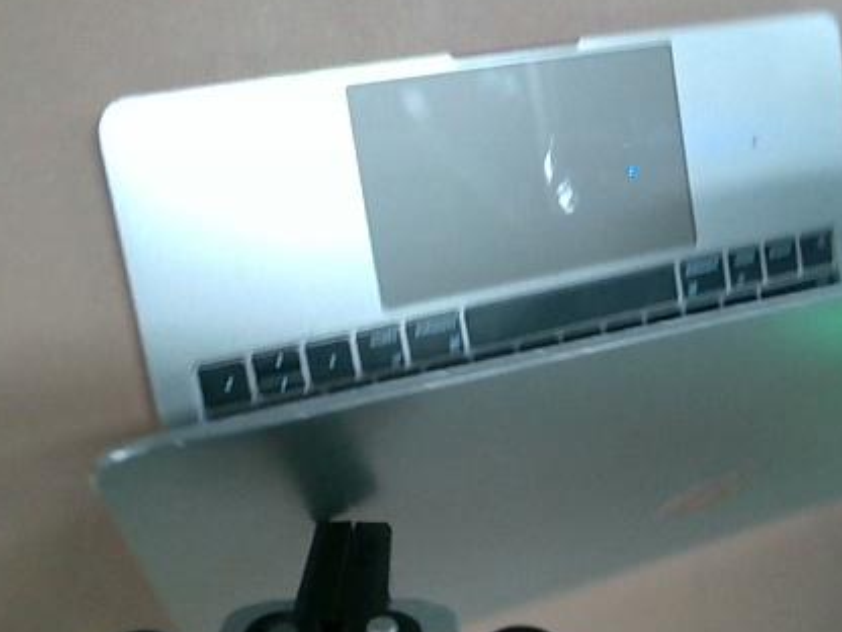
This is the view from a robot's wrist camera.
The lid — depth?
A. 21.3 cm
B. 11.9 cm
A
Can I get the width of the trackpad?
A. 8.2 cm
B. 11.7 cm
A
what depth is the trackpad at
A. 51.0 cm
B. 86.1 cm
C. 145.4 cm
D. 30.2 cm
D
